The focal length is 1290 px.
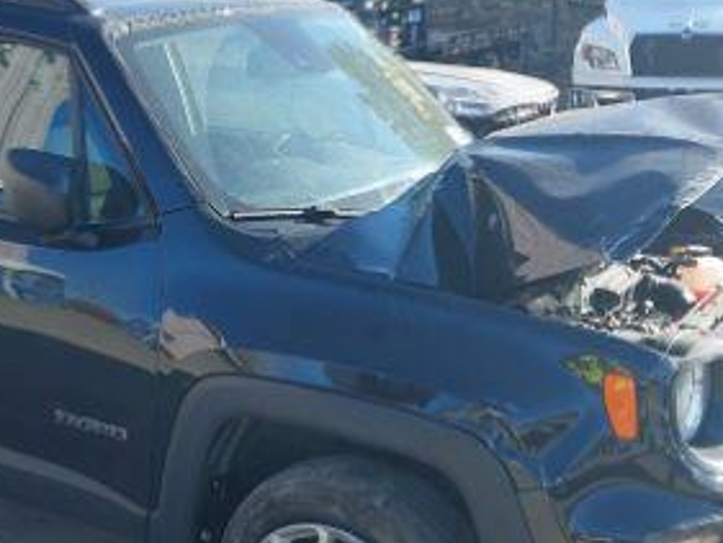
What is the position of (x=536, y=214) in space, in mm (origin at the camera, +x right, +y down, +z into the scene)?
(424, -135, 3261)

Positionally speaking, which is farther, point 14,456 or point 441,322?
point 14,456

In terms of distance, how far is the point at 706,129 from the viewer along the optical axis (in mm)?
3839

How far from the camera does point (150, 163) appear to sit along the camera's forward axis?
11.4ft

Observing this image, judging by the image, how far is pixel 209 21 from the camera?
404cm

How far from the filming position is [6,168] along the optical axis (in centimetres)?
341

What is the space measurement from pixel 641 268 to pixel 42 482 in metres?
1.88

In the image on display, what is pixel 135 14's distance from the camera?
3775mm

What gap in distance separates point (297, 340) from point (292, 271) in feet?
0.64

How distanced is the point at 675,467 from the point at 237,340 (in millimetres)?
1090

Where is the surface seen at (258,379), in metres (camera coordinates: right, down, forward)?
(-0.26, 0.27, 3.24)

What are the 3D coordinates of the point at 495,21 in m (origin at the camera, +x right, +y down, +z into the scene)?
(2.48, -4.70, 25.43)

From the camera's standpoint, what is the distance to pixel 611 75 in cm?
1325

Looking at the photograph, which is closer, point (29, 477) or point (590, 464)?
point (590, 464)

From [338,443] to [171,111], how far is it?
1041mm

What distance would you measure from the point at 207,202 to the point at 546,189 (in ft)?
2.89

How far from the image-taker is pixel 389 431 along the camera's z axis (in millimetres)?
3112

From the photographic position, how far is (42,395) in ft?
11.9

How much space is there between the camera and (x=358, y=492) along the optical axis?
3206 millimetres

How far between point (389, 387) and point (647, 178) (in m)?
0.88

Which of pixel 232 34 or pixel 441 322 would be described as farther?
pixel 232 34
